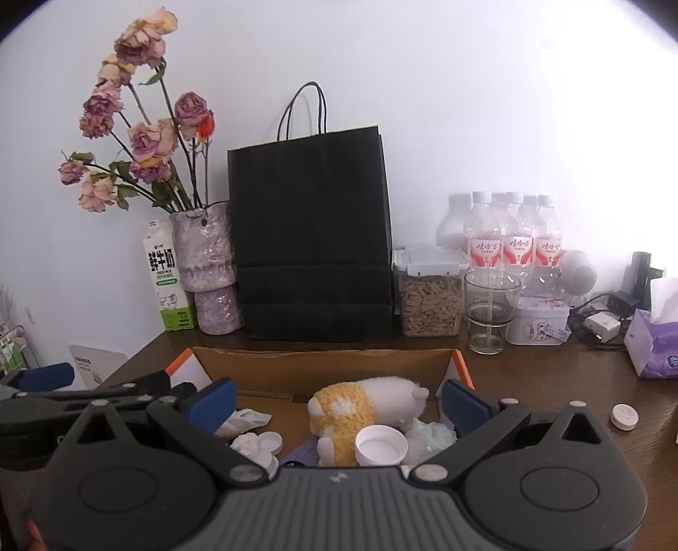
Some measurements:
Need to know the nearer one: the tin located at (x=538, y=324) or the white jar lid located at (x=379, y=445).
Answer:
the white jar lid
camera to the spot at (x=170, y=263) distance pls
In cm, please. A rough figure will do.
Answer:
approx. 56 cm
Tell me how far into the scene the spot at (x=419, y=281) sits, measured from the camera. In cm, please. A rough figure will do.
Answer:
approx. 46 cm
